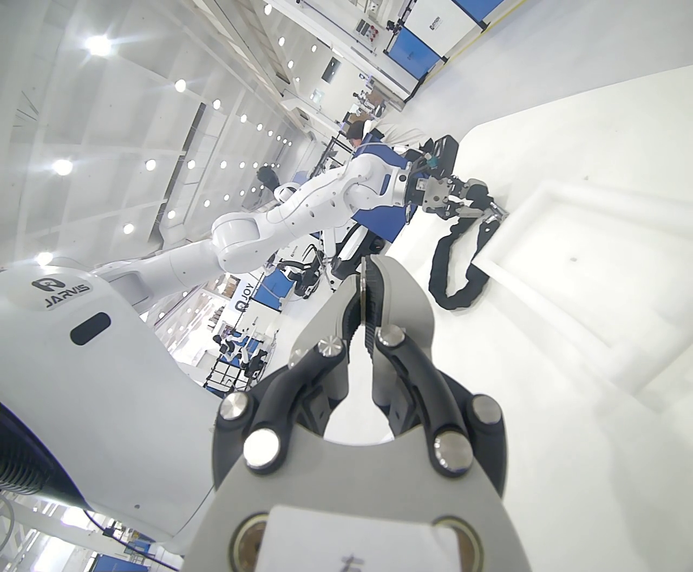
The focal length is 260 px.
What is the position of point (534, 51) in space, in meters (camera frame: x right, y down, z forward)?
(1.470, -1.814, 1.982)

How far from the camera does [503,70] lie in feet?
7.633

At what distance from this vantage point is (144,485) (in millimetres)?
327

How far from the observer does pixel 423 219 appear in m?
0.768

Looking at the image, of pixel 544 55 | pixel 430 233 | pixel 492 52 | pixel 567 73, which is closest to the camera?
pixel 430 233

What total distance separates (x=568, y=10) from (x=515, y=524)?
124.93 inches

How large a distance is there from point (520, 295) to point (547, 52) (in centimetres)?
254.1

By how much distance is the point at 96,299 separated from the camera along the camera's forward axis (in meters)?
0.367

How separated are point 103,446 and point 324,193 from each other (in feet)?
1.729

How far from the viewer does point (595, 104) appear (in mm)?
394

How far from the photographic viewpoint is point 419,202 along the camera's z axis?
0.521 metres

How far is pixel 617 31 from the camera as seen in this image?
1236 millimetres

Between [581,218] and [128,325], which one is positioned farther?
[128,325]

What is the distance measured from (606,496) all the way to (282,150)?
758.0 centimetres

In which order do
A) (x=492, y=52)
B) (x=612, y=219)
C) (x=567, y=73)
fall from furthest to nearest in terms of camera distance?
(x=492, y=52) > (x=567, y=73) > (x=612, y=219)

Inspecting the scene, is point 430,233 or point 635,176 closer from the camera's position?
point 635,176

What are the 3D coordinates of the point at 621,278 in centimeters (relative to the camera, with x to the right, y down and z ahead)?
(26.9, 0.4, 24.8)

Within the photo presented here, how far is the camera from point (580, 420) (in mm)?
229

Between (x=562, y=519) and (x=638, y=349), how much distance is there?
0.157 m

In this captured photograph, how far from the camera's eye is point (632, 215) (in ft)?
0.843

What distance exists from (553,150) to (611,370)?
1.305 ft

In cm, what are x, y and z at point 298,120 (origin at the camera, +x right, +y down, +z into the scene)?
(-139.1, -395.1, 654.7)

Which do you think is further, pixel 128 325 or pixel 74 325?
pixel 128 325
